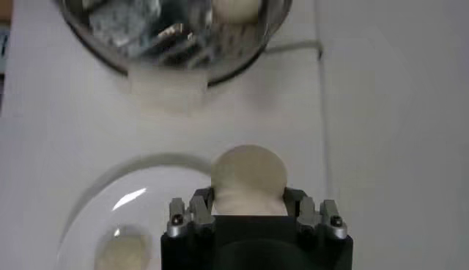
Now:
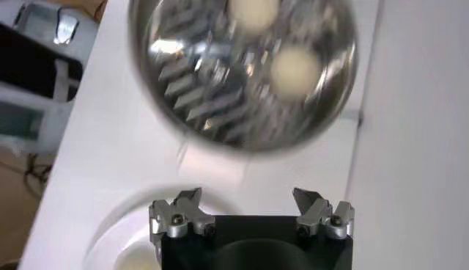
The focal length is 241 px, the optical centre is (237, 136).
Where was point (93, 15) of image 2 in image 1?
hidden
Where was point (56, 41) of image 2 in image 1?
out of view
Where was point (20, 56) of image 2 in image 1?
out of view
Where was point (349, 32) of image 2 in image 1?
out of view
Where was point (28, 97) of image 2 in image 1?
out of view
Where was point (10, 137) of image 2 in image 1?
out of view
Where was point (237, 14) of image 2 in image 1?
out of view
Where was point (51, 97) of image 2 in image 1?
out of view
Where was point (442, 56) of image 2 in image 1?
out of view
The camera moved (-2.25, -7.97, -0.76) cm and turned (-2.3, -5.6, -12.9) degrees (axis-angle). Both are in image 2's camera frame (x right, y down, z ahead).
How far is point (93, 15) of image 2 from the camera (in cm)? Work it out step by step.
Same point in image 1: hidden, so can't triangulate
Depth by eye ≈ 119.6 cm
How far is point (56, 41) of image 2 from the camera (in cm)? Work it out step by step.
Same point in image 1: out of view, so can't triangulate
Depth by eye ≈ 93.3 cm
